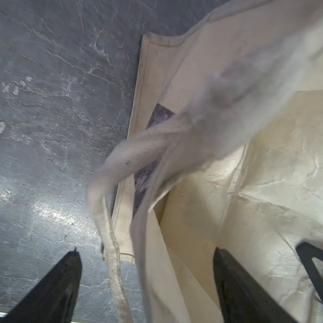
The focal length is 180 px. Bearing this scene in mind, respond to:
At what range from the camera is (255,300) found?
66 mm

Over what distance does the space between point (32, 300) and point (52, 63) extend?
258 mm

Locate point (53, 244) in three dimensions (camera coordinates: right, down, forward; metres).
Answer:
(-0.176, 0.125, 0.278)

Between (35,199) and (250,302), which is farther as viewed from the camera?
(35,199)

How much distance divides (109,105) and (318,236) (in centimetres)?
31.1

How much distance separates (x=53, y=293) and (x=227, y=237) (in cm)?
26.8

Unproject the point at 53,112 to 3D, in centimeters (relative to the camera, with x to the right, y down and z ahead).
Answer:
(-15.2, -6.5, 23.8)

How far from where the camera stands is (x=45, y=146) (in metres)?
0.243

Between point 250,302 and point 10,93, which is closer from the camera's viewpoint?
point 250,302

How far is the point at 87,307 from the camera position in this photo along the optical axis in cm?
33.3

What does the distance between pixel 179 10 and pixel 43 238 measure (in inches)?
15.87

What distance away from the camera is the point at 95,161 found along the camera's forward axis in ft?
0.924

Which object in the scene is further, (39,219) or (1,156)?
(39,219)

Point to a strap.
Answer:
(115, 268)

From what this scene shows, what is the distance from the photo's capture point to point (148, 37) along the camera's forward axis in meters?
0.278

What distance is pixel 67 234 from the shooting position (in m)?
0.285

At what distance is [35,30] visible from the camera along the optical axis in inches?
8.27

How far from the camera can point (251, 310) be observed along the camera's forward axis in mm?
66
